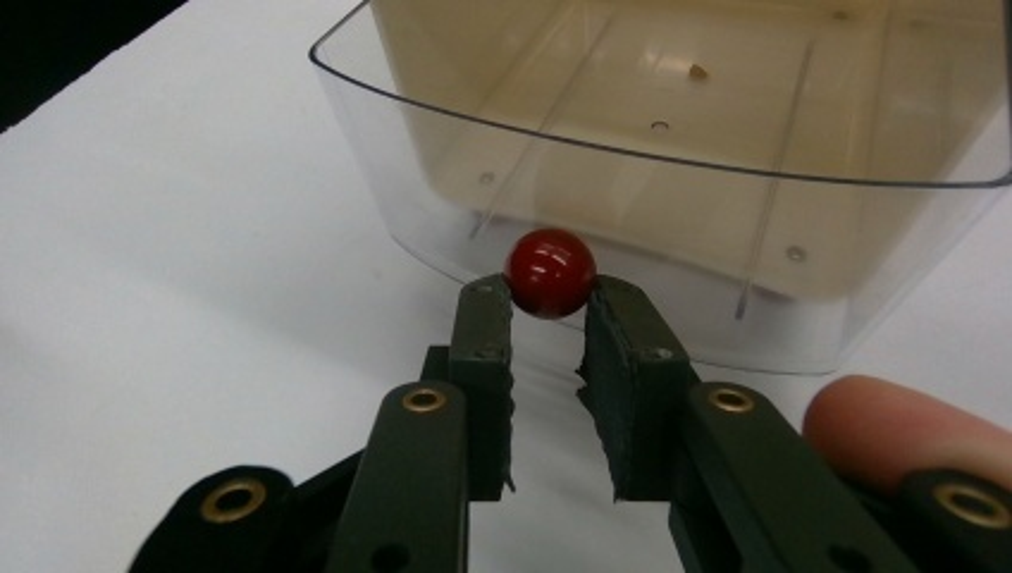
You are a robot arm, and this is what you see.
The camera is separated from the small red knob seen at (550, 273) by 10 centimeters.
